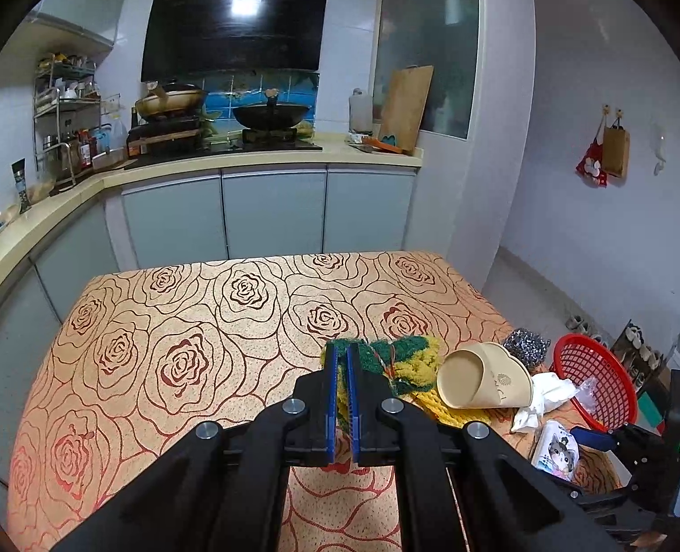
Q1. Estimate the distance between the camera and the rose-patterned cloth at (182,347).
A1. 26.0 cm

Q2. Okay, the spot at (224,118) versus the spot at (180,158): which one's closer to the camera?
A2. the spot at (180,158)

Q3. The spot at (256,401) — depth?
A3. 22.1 cm

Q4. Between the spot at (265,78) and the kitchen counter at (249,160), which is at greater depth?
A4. the spot at (265,78)

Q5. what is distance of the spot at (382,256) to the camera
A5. 47.2 cm

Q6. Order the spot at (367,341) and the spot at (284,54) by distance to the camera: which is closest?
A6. the spot at (367,341)

